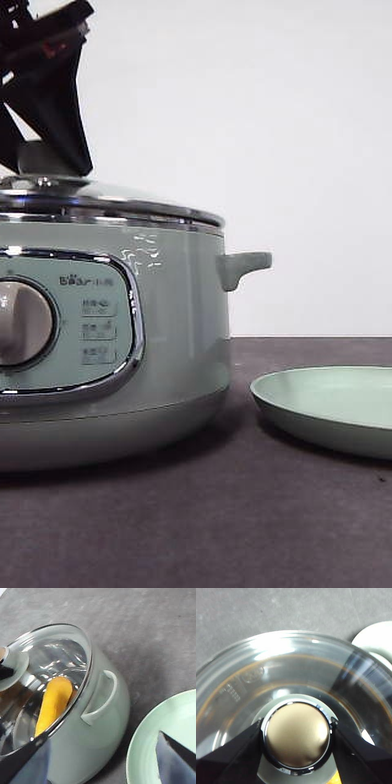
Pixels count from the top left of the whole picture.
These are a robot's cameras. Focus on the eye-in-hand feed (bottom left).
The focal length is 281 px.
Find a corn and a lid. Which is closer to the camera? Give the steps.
Corn: at (54, 702), depth ≈ 44.4 cm
Lid: at (49, 654), depth ≈ 50.8 cm
Compare the depths: 44.4 < 50.8
Closer to the camera: corn
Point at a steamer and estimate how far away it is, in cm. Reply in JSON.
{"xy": [99, 723], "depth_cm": 36.6}
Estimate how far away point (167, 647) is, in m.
0.51
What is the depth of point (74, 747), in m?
0.36
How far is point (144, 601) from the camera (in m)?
0.62
